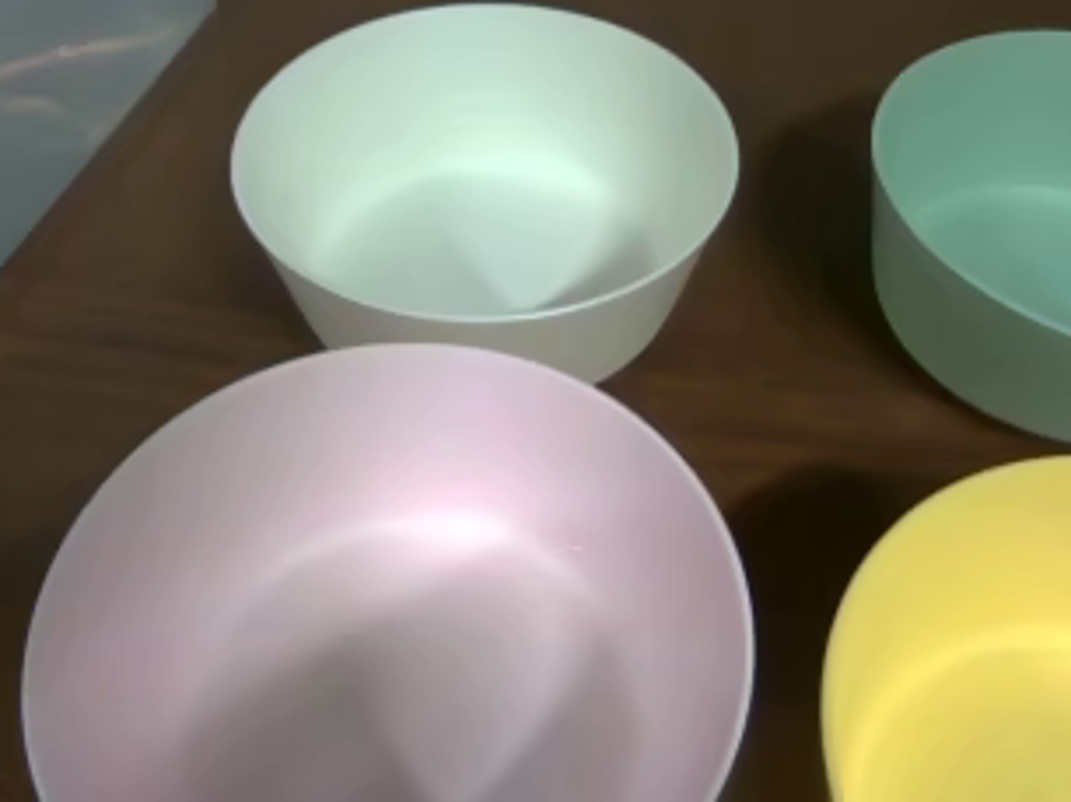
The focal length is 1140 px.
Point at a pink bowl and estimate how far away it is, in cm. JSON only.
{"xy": [390, 660], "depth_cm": 23.6}
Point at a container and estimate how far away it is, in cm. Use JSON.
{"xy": [484, 155], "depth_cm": 33.2}
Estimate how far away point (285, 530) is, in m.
0.24
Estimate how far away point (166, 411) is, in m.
0.28
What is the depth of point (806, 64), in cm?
38.2
